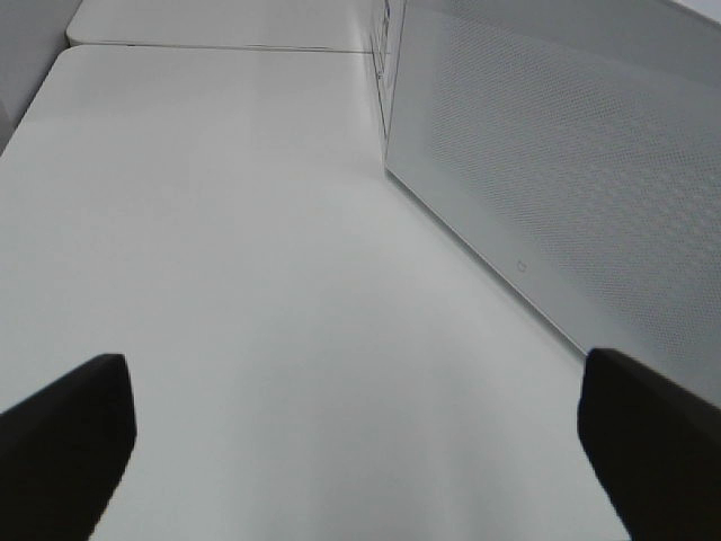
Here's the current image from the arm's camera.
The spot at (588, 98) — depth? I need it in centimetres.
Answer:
I'd estimate 31.5 cm.
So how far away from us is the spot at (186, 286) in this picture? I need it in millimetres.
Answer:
Close to 422 mm.
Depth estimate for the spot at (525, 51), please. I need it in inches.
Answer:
The depth is 13.3 in.
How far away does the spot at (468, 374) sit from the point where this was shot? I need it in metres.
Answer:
It's roughly 0.382 m from the lens.
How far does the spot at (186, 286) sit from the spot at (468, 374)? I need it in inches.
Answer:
Roughly 8.5 in in a straight line.
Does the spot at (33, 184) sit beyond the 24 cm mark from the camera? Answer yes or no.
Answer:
Yes
